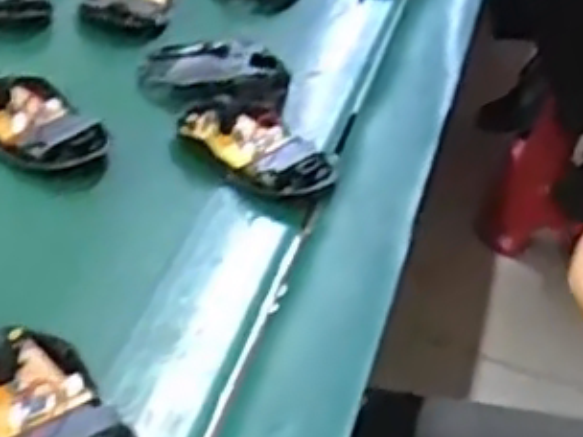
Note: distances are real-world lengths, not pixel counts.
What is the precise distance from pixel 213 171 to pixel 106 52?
0.446ft

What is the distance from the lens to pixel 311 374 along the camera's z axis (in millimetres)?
501

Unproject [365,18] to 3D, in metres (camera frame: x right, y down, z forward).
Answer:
(0.055, -0.150, 0.865)

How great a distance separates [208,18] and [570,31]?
3.965 ft

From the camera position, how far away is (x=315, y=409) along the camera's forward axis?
48.4cm

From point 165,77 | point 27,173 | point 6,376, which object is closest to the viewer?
point 6,376

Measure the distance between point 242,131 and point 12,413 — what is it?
0.257 metres

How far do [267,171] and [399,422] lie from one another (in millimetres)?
273

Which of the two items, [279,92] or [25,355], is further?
[279,92]

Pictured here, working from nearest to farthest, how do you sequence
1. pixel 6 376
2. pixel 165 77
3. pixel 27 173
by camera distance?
pixel 6 376 → pixel 27 173 → pixel 165 77

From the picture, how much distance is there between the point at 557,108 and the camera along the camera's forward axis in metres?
1.923

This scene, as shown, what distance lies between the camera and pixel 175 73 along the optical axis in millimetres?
686

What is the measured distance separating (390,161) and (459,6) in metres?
0.221

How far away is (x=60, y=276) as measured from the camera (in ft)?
2.027

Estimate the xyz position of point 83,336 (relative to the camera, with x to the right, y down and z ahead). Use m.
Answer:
(-0.114, 0.065, 0.620)

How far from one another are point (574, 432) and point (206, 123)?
0.319m

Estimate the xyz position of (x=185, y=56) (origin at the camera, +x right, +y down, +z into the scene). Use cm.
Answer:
(-6.5, -9.9, 69.8)

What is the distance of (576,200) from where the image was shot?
1.915 meters

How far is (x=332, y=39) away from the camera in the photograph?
2.755ft

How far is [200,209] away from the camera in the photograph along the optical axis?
0.631 metres

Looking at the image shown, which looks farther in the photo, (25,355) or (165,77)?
(165,77)

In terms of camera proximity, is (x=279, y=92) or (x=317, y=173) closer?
(x=317, y=173)

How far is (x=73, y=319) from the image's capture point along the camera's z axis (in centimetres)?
61.9
